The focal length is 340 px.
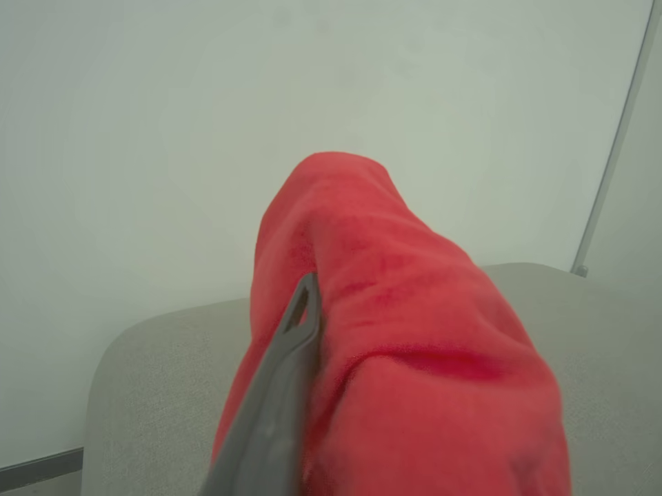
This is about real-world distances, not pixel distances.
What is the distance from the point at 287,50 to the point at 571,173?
76.1 cm

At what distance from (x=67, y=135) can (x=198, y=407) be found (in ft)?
1.274

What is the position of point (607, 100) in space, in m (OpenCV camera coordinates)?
(0.681, -0.364, 0.803)

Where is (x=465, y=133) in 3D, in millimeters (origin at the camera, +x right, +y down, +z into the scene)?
(274, -232, 689)

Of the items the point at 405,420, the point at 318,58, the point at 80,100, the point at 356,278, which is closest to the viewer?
the point at 405,420

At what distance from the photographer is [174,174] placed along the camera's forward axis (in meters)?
0.518

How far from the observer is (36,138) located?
43.5 centimetres

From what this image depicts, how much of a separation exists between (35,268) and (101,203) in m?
0.129

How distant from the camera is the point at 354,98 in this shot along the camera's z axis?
581 millimetres

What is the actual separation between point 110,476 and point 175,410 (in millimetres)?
68

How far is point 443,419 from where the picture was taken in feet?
0.196

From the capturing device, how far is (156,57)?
18.03 inches

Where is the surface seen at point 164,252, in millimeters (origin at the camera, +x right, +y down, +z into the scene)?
(-265, 7, 549)

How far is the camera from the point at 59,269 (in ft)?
1.612

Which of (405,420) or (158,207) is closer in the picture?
(405,420)

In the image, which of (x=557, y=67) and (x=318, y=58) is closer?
(x=318, y=58)

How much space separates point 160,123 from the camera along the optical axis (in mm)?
488

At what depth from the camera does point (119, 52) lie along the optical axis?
0.441 m

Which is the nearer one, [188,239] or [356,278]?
[356,278]

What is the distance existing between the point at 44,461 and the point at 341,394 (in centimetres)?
77.6

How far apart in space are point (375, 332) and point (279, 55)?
1.775ft

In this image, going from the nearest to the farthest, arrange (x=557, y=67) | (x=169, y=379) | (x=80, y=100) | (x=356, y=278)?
(x=356, y=278)
(x=169, y=379)
(x=80, y=100)
(x=557, y=67)

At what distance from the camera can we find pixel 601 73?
766 mm
